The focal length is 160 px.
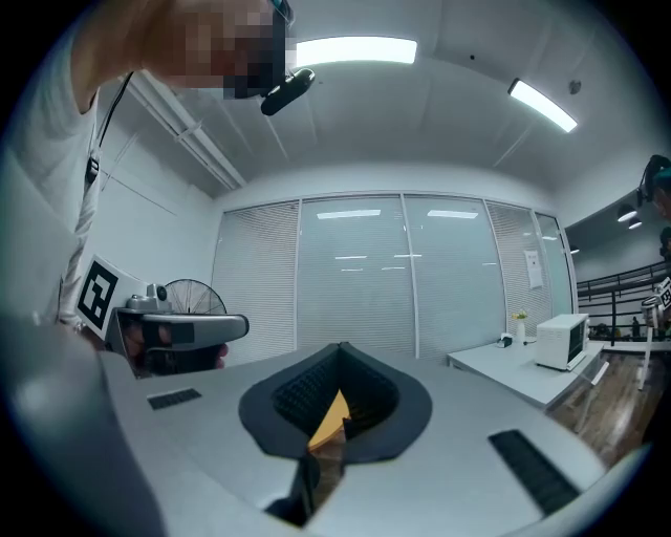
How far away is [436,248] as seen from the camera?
136.0 cm

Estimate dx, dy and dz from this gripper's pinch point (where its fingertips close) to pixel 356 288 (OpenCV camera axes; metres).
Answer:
(0.187, 0.142, 1.285)

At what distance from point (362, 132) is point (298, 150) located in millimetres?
874

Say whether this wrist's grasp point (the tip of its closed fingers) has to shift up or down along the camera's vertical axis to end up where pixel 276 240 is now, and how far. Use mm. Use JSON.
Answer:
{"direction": "up", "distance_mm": 324}

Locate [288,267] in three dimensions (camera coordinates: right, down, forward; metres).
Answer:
(-0.460, 0.010, 1.498)

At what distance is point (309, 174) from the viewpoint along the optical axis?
1.676 m

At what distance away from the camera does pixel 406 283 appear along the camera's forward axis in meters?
1.344

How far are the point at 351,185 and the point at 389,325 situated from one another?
4.733ft

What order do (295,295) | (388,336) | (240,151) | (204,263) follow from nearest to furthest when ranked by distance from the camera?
(388,336), (295,295), (204,263), (240,151)

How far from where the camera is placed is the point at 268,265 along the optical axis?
1529mm

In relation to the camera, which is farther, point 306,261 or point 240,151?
point 240,151

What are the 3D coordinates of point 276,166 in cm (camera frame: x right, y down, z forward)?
(-77.2, -129.1, 177.0)

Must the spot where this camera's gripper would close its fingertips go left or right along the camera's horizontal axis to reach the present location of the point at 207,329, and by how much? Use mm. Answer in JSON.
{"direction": "left", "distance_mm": 111}

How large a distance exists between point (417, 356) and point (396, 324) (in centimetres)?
35.4

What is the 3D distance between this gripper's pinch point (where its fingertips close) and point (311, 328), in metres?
1.382

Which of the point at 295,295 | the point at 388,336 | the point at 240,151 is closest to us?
the point at 388,336

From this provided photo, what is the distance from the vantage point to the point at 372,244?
4.742 ft

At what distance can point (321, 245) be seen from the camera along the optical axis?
1502mm

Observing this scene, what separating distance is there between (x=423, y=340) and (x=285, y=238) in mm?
1618

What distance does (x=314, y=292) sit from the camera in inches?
56.36

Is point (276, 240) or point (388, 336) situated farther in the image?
point (276, 240)

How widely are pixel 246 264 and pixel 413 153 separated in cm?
232.7

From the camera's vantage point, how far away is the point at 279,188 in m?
1.691

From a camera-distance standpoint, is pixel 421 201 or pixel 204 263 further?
pixel 204 263

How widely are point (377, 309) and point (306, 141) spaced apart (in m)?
2.241

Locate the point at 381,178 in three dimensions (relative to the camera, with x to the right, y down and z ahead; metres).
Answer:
(0.481, -0.953, 1.559)

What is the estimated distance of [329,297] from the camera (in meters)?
1.406
